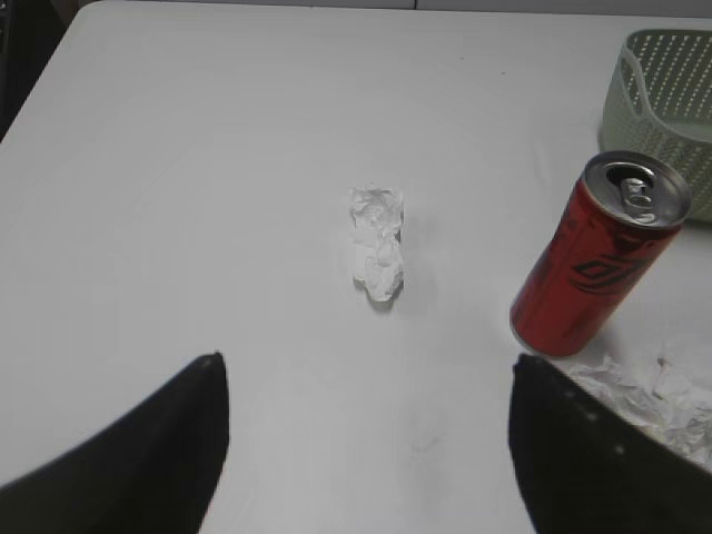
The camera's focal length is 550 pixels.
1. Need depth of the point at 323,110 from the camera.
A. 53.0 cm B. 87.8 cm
A. 53.0 cm
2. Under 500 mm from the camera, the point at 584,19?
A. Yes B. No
B. No
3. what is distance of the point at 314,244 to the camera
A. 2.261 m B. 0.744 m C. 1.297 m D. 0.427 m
D. 0.427 m
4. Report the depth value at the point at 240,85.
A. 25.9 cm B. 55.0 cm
B. 55.0 cm
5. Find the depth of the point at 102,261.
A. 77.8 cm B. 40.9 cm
B. 40.9 cm
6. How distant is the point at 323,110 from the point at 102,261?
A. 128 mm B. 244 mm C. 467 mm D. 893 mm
B. 244 mm
